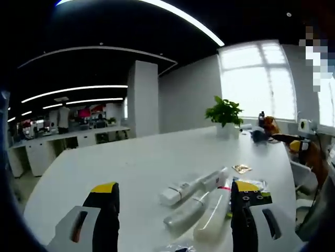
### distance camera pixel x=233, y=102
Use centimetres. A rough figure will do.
93

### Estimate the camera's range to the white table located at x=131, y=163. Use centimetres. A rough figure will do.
47

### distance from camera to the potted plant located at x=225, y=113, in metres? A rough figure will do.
0.90

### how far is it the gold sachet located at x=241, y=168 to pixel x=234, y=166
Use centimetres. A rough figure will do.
4

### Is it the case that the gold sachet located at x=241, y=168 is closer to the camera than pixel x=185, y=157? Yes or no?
yes

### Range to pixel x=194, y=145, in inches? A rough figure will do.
28

